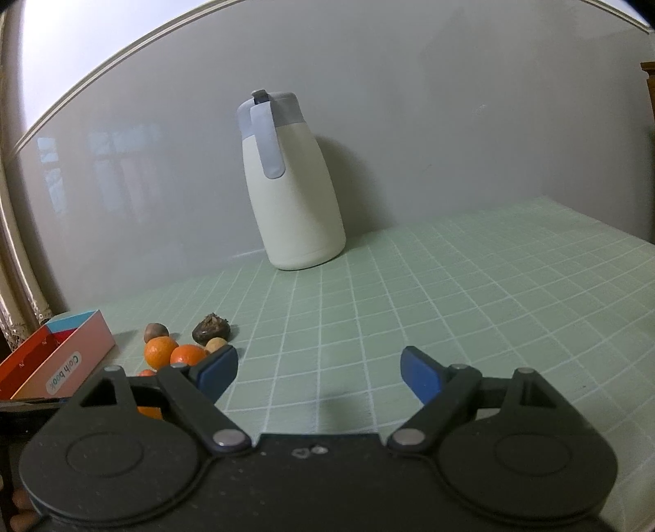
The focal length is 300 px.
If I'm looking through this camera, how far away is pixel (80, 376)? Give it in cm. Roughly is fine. 28 centimeters.
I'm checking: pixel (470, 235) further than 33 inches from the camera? No.
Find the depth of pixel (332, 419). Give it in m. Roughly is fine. 0.18 meters.
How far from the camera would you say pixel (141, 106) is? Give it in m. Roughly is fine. 0.48 meters.
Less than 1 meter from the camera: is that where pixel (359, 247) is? Yes.
